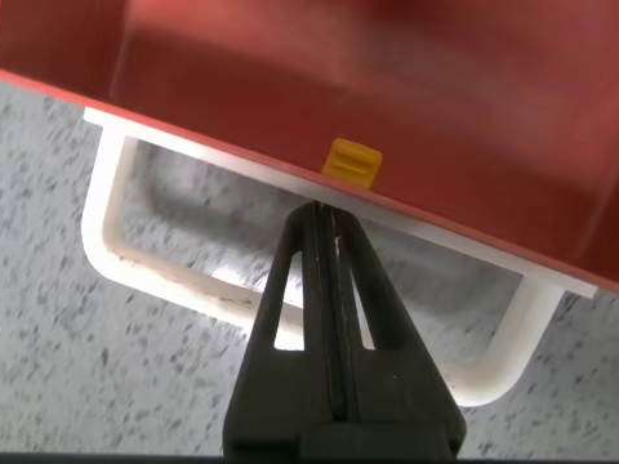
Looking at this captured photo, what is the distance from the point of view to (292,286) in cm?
18.0

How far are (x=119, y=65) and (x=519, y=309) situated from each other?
0.185 metres

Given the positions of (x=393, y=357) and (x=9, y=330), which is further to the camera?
(x=9, y=330)

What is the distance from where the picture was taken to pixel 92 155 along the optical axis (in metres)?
0.175

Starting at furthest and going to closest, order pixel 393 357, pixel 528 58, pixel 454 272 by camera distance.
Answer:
pixel 454 272
pixel 528 58
pixel 393 357

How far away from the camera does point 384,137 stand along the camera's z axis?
0.165 m

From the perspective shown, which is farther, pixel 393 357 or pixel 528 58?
pixel 528 58

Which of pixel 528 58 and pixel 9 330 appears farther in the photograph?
pixel 9 330

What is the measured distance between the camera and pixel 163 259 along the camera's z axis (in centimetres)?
17.3

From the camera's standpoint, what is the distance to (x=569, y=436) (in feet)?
0.623

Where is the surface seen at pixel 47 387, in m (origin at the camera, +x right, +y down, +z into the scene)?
(-0.128, 0.076, 0.194)

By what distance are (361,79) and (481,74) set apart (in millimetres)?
44

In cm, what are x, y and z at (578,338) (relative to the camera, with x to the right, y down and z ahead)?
(11.4, 4.5, 18.2)

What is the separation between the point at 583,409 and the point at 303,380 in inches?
6.78

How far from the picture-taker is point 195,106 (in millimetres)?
168

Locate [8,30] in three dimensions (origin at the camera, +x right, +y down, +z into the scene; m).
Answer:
(-0.087, -0.058, 0.116)

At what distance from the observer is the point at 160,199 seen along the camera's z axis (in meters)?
0.178

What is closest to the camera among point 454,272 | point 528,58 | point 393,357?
point 393,357

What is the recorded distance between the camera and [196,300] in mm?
166

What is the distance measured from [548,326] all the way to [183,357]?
0.528 ft

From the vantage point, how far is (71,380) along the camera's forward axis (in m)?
0.193

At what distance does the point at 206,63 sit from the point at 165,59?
0.017 m

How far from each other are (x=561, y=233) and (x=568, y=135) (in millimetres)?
38
